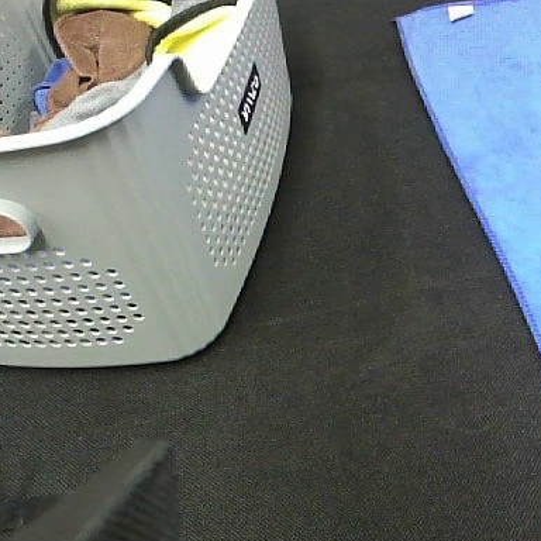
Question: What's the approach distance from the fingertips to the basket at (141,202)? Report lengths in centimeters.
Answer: 26.1

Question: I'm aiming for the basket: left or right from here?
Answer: left

